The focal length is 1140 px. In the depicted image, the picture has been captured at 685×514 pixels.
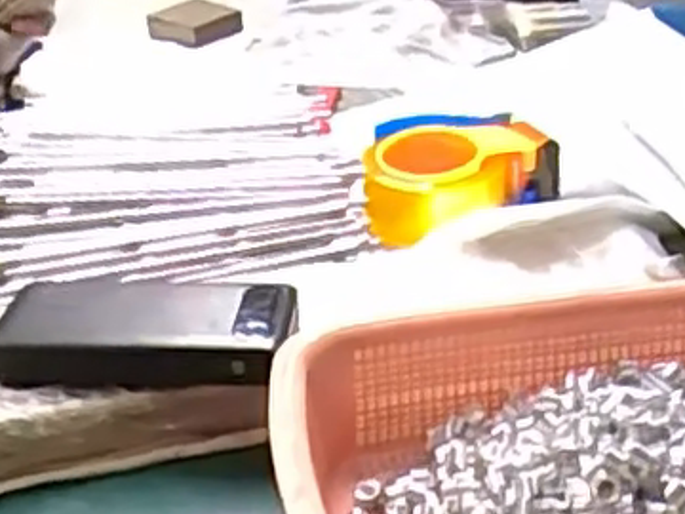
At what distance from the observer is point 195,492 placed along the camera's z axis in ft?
1.91

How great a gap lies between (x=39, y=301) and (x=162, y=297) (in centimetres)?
6.5

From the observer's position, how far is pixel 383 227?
0.80 metres

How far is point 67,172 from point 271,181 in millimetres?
134

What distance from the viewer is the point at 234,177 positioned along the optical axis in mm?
756

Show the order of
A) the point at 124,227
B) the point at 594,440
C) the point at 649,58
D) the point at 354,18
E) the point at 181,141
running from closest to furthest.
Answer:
the point at 594,440 → the point at 124,227 → the point at 181,141 → the point at 649,58 → the point at 354,18

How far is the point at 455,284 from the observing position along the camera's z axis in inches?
27.53

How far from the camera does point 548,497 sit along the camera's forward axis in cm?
50.0

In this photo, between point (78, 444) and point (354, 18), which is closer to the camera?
point (78, 444)

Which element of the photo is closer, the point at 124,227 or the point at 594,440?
the point at 594,440

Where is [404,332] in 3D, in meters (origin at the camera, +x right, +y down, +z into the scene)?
(0.031, 0.037, 0.573)

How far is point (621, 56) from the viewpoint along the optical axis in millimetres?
897

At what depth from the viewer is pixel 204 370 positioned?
592mm

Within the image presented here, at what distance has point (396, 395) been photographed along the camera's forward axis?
1.933 ft

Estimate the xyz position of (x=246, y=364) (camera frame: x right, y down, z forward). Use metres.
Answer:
(-0.048, 0.054, 0.589)

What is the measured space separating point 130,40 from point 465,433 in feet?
2.46

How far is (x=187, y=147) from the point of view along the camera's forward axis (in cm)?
78.6

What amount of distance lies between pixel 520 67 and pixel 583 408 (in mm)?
440

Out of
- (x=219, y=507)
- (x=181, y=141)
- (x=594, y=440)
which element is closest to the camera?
(x=594, y=440)

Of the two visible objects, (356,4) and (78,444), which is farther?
(356,4)

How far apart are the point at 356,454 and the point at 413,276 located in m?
0.15

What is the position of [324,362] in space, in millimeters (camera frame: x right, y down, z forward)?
(-8, 52, 565)

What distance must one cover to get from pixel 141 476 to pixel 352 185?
0.862ft
